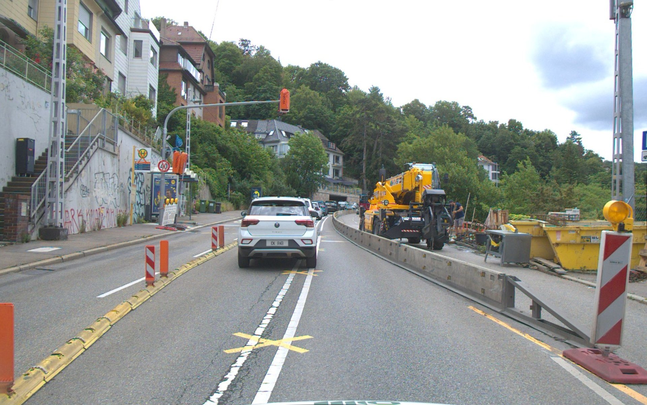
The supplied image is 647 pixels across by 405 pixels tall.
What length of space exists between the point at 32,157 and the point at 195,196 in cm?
2384

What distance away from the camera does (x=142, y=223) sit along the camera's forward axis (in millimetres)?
26876

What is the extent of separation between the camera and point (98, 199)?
21.6 meters

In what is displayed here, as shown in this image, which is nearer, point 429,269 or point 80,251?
point 429,269

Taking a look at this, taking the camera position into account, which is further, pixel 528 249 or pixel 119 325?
pixel 528 249

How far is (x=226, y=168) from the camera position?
5852 centimetres

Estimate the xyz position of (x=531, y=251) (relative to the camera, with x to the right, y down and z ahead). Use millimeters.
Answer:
(5438, 1339, 14592)

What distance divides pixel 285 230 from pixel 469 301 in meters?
4.29

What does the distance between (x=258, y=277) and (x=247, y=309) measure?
122 inches

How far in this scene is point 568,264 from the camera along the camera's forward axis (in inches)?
519

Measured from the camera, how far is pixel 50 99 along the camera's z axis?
20.9 metres

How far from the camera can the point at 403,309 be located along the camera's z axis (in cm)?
789

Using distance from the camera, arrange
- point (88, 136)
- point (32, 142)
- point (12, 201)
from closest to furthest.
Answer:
1. point (12, 201)
2. point (32, 142)
3. point (88, 136)

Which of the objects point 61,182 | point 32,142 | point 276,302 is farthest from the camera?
point 32,142

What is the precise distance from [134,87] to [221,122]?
30238 millimetres

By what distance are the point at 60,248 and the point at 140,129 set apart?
14.1 metres

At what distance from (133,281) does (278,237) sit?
292 centimetres

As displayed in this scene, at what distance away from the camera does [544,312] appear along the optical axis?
700 centimetres

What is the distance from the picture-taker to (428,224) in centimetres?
1643

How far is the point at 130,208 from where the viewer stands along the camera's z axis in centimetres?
2558

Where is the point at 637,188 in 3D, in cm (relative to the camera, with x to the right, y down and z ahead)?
(903, -29, 1595)

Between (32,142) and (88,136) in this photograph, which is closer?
(32,142)

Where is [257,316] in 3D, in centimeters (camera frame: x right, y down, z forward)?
(-94, 148, 723)
